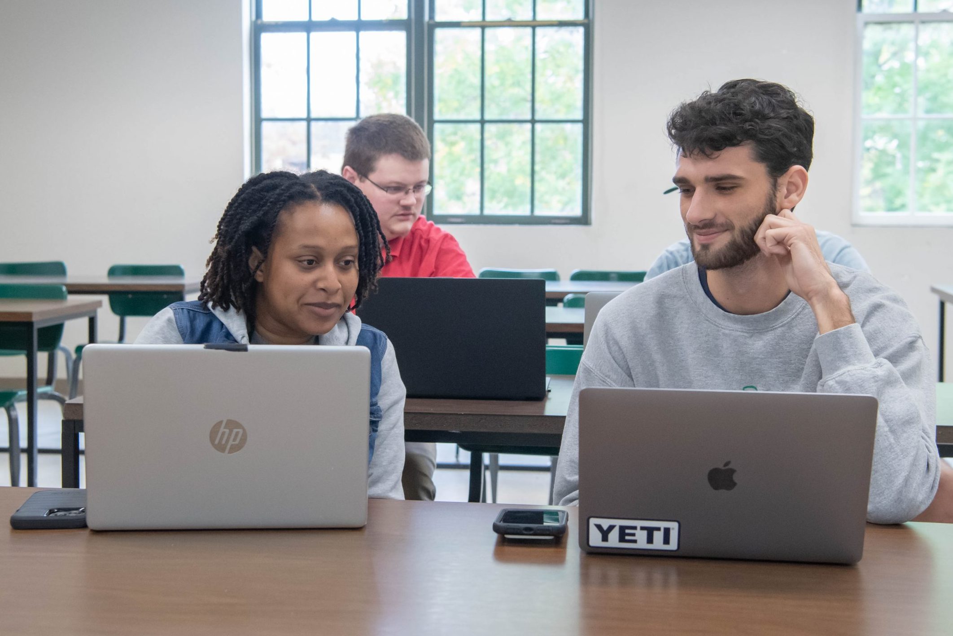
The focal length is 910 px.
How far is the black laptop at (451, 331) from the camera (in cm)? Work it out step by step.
Edge pixels: (357, 314), (544, 314)
Physical span ~ 35.9 cm
Span in pixels = 544 - 357 = 187 px
Distance from the camera = focal length * physical span / span in pixels = 910 * 35.9 / 187 = 174.7 cm
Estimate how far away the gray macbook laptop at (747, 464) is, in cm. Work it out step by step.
Edge pixels: (578, 466), (870, 481)
Physical span ~ 28.2 cm
Span in pixels = sqrt((870 - 578)**2 + (481 - 466)**2) = 292 px
Distance from the camera = focal length * physical span / span in pixels = 910 * 28.2 / 292 = 87.9 cm
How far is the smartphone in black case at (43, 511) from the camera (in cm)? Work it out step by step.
Edge pixels: (10, 517), (86, 516)
Physical span ~ 8.7 cm
Span in pixels = sqrt((86 - 10)**2 + (517 - 516)**2) = 76 px
Distance from the camera = focal length * physical span / span in pixels = 910 * 8.7 / 76 = 104.2 cm
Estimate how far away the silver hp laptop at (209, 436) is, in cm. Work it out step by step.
Edge pixels: (84, 429), (368, 430)
Physical span ~ 30.1 cm
Span in pixels = sqrt((368 - 84)**2 + (430 - 429)**2) = 284 px
Distance from the camera = focal length * physical span / span in pixels = 910 * 30.1 / 284 = 96.4 cm
